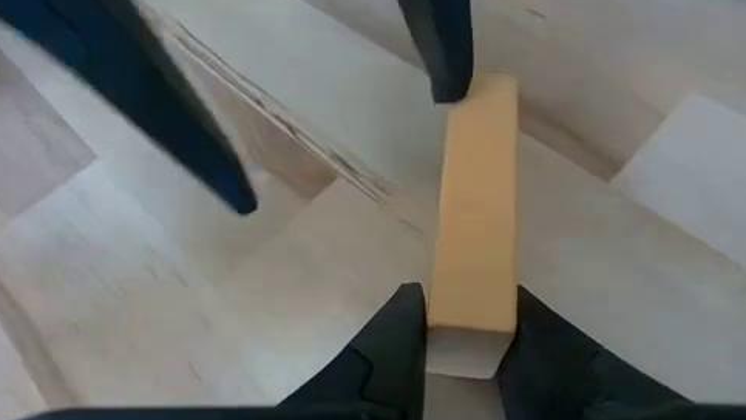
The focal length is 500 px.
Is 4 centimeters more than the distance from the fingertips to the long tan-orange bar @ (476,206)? Yes
